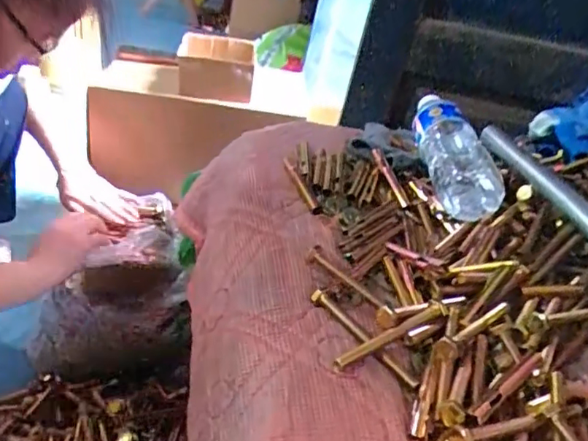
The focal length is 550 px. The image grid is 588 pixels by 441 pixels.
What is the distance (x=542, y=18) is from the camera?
789 millimetres

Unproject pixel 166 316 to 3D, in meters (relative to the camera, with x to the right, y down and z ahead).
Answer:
(-0.187, 0.141, 0.800)

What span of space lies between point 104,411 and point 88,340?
11.7 centimetres

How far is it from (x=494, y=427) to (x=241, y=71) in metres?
0.718

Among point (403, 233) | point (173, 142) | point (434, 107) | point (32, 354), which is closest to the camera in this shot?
point (403, 233)

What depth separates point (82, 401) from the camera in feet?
2.614

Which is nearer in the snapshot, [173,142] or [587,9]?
[587,9]

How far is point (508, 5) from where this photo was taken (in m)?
0.775

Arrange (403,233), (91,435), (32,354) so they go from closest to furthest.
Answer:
(403,233), (91,435), (32,354)

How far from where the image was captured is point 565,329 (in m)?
0.474

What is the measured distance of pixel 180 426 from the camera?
744 mm

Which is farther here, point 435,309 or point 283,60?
point 283,60

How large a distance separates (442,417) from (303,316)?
0.407 ft

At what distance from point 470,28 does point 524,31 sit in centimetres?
8.6

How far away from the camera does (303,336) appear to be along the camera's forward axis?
0.405 meters

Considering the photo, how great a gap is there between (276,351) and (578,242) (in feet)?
1.094

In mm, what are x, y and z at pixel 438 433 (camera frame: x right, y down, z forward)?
(95, 139, 358)

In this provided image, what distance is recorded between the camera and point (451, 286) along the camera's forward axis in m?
0.464

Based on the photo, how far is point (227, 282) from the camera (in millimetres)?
471

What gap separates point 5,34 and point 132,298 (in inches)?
14.97

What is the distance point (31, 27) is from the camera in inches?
23.20

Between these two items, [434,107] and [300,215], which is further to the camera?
[434,107]

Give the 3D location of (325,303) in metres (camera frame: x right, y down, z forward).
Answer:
(0.025, 0.066, 0.438)
